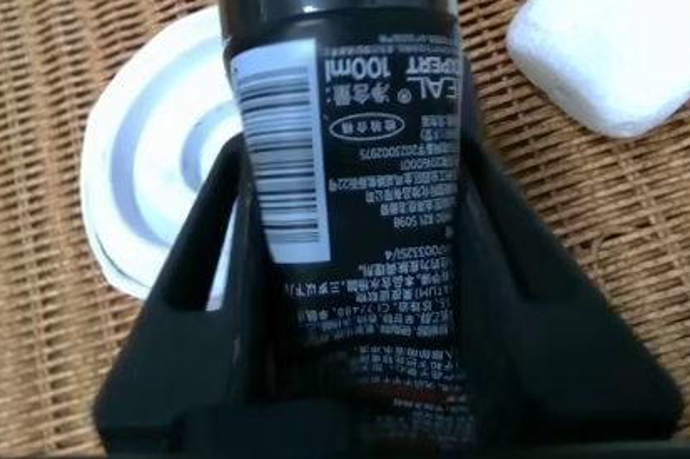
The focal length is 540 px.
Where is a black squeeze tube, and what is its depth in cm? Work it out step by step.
Location: (343, 57)
Edges: (253, 168), (458, 146)
Span in pixels = sqrt((458 - 253)**2 + (168 - 146)**2) = 206 px
True span ~ 3.6 cm
Distance from the camera = focal length * true span / span in pixels = 540 * 3.6 / 206 = 9.4 cm
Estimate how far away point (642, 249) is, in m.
0.181
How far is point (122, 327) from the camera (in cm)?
20.5
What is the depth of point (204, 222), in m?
0.096
